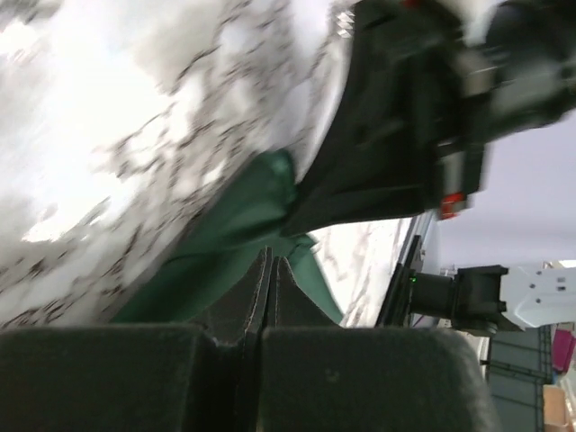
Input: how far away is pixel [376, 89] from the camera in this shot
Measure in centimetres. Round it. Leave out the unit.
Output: 14
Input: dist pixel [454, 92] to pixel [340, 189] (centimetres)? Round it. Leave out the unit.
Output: 7
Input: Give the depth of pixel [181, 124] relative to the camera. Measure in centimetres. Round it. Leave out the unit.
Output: 15
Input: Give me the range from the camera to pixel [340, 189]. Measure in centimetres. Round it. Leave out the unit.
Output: 19
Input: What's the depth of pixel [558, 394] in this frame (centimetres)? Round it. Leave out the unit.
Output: 202
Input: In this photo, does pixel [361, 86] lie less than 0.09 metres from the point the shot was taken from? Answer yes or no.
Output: no
